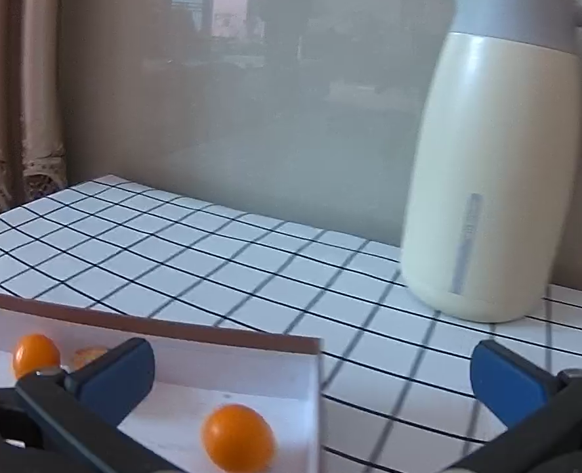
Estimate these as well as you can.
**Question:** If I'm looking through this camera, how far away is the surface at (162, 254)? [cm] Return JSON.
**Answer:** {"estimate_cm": 45.3}

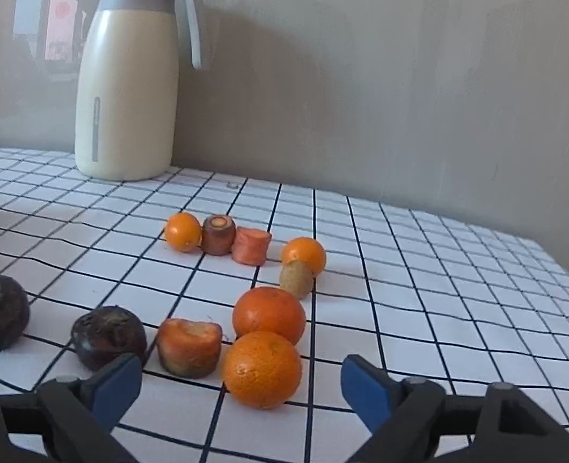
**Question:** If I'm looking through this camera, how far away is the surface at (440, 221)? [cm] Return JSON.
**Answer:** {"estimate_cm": 55.3}

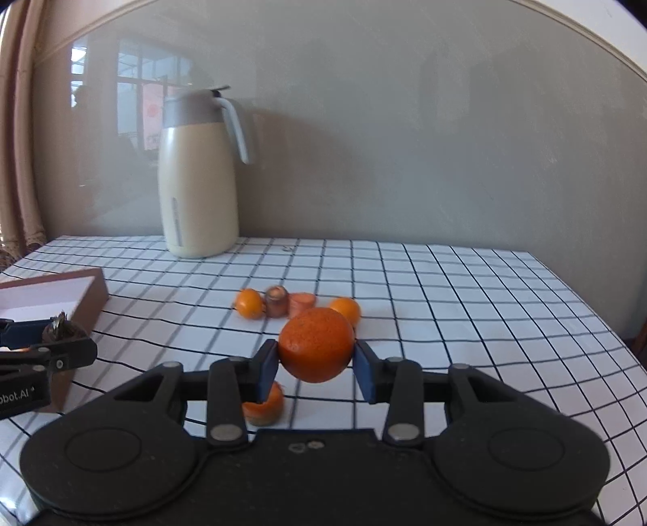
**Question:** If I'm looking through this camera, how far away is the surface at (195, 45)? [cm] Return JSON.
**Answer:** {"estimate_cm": 42.4}

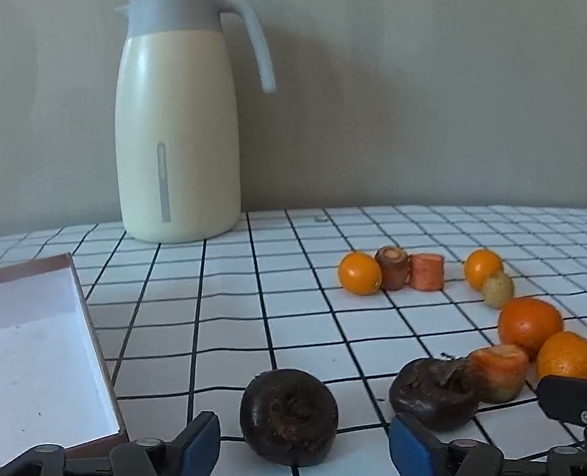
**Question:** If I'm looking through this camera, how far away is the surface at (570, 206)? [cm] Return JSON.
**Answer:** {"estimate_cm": 66.3}

